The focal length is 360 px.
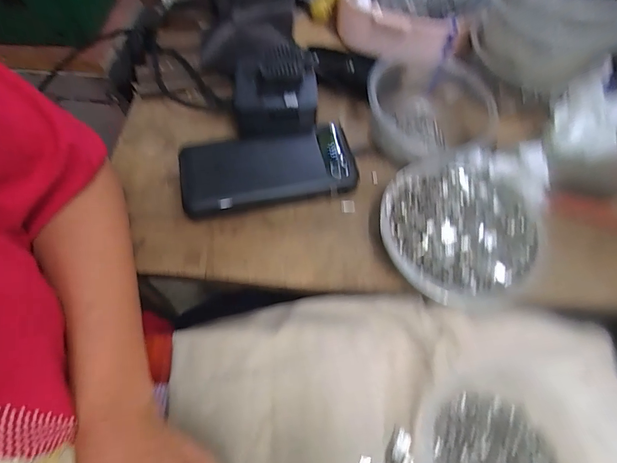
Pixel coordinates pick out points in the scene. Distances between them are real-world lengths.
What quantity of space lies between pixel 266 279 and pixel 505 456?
21.3cm

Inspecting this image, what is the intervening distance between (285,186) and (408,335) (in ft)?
0.51

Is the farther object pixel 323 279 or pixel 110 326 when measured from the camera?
pixel 323 279

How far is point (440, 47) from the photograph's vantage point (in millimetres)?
379

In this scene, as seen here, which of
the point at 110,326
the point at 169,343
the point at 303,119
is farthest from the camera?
the point at 303,119

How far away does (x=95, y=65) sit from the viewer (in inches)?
18.23

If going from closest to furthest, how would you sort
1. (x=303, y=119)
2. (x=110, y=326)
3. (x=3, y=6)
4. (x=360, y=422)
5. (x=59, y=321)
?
(x=59, y=321)
(x=110, y=326)
(x=360, y=422)
(x=303, y=119)
(x=3, y=6)

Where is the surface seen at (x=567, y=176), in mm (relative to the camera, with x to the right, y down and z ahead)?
(219, -47, 335)

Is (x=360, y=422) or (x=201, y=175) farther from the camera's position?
(x=201, y=175)

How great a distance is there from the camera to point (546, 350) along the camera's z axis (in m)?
0.32

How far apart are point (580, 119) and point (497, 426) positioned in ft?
0.84

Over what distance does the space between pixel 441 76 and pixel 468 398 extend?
30.8cm

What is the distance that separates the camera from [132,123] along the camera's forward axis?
0.37 meters

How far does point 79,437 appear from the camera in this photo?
19.3cm

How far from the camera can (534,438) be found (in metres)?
0.28

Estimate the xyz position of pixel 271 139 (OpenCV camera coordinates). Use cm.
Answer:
(-3.5, -8.5, 33.3)

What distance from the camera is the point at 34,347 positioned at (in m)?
0.19

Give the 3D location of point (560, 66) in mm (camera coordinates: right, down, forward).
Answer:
(215, -142, 337)

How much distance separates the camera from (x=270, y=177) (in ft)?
1.04

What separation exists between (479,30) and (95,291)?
41.2 centimetres

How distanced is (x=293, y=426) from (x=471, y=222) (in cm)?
21.2

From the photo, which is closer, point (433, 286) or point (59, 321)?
point (59, 321)

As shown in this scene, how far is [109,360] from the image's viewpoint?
8.72 inches
